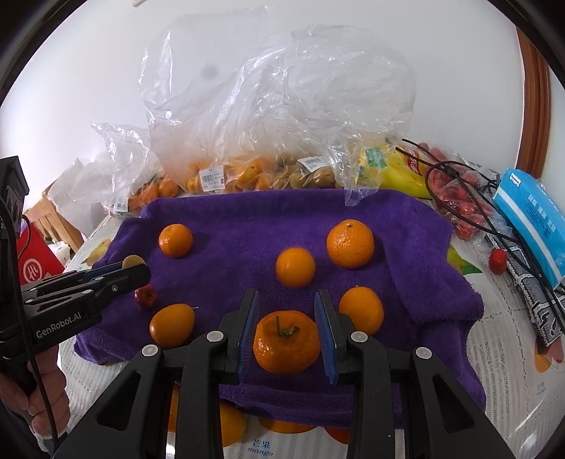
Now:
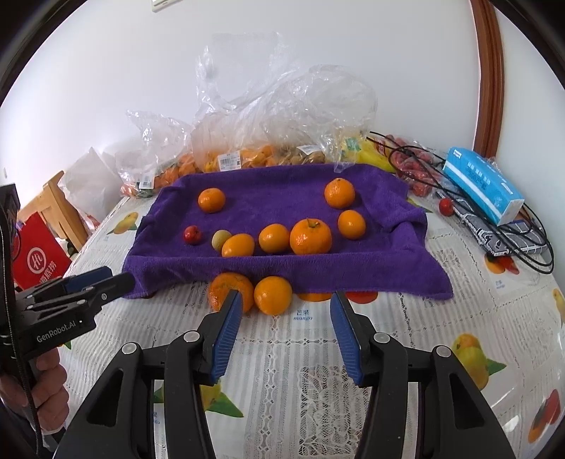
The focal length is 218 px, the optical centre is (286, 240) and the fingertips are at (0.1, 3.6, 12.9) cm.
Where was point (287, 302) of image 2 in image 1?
[241, 432]
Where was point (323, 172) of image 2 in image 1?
[330, 202]
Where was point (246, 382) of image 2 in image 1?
out of view
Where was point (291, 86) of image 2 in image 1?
[277, 72]
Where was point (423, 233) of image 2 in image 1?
[469, 329]
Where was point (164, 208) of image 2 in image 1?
[122, 248]
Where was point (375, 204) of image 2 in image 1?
[403, 267]
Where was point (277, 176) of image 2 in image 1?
[264, 206]
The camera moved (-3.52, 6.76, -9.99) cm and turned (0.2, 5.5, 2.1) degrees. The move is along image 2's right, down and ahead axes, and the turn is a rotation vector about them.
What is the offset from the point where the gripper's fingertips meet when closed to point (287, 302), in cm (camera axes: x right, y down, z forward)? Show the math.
Same point in image 1: (241, 432)
Lens distortion: too large to triangulate
Depth ≈ 18.5 cm
Right of the camera ≈ 0.2 cm
Down from the camera ≈ 5.4 cm
From the fingertips = (right, down, depth) − fingertips = (0.2, 5.4, 18.5) − (0.1, 3.6, 12.9) = (0.1, 1.8, 5.6) cm
Between the fingers? no
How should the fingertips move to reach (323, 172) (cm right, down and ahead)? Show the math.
Same point in image 1: (330, 202)
Lens distortion: too large to triangulate
Depth ≈ 33.6 cm
Right of the camera ≈ 6.0 cm
Down from the camera ≈ -10.9 cm
From the fingertips = (right, down, depth) − fingertips = (6.0, -10.9, 33.6) − (0.1, 3.6, 12.9) = (5.9, -14.5, 20.7) cm
Between the fingers? no
